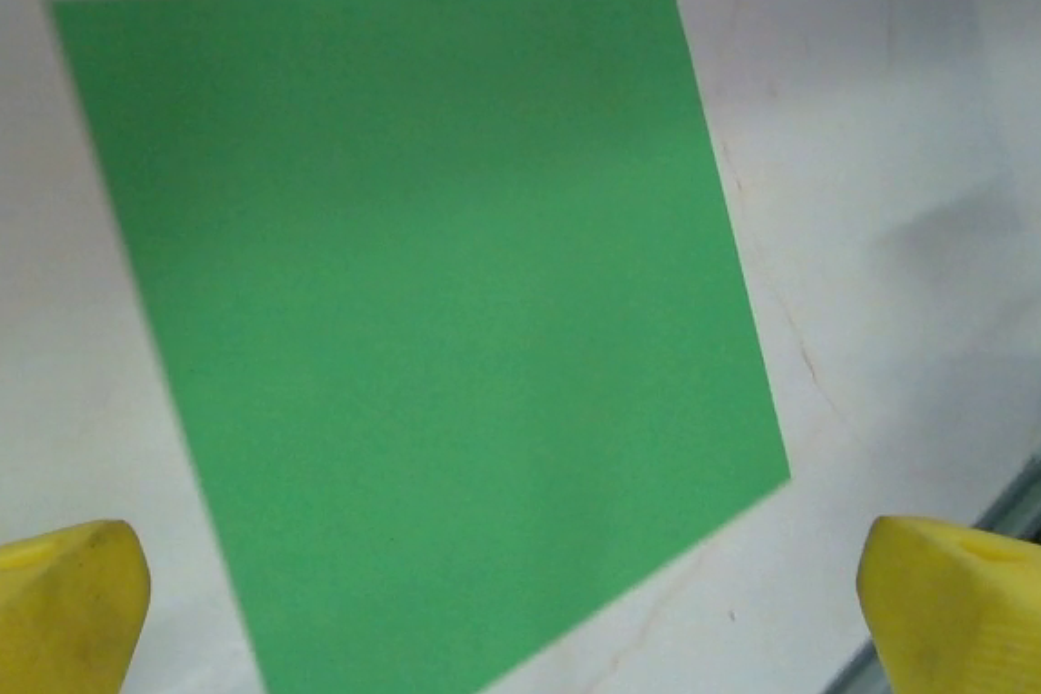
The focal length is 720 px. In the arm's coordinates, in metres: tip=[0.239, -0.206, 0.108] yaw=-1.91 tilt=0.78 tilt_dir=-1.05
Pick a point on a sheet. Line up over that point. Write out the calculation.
Sheet: at (416, 328)
Where the gripper would land: (289, 473)
Error right in the image ≈ 0.034 m
Error up in the image ≈ 0.036 m
Image right, in the arm's axes = (cos(yaw), sin(yaw)) = (cos(-1.91), sin(-1.91)) = (-0.333, -0.943)
Image up, in the arm's axes = (-sin(yaw), cos(yaw)) = (0.943, -0.333)
Move = error right × image right + error up × image up = 0.034 × (-0.333, -0.943) + 0.036 × (0.943, -0.333) = (0.023, -0.044) m
Goal = tip + move = (0.239, -0.206) + (0.023, -0.044) = (0.262, -0.250) m
Distance to move = √(0.023² + (-0.044)²) = 0.050 m
Lined up before the move (within 0.02 m)? 0.050 ≥ 0.02, so no
